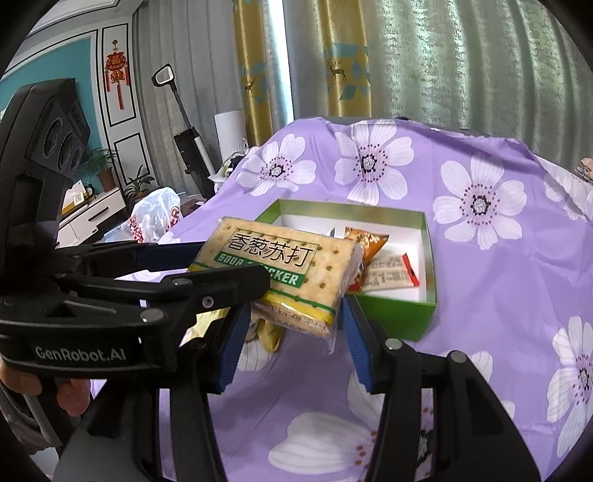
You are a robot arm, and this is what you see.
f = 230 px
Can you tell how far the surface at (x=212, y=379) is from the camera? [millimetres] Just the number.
60
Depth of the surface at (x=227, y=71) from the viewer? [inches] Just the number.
41.7
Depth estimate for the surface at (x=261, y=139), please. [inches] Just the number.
47.3
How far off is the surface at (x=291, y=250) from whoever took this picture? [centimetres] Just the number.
13.2
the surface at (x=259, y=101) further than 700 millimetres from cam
Yep.
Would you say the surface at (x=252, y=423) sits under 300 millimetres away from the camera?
Yep.
